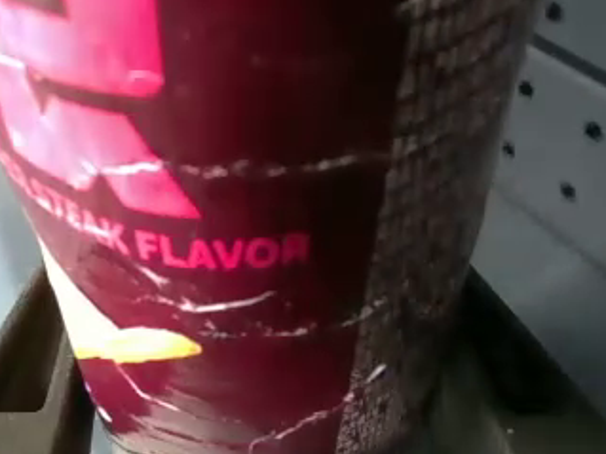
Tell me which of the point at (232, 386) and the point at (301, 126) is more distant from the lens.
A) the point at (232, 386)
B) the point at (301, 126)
A) the point at (232, 386)
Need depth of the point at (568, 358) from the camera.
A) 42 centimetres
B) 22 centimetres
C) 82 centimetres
B) 22 centimetres
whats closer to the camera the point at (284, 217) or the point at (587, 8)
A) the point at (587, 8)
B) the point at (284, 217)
B) the point at (284, 217)
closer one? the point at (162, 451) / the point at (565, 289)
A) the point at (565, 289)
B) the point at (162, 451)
B) the point at (162, 451)
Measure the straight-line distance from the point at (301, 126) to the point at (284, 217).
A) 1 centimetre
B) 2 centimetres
A) 1 centimetre
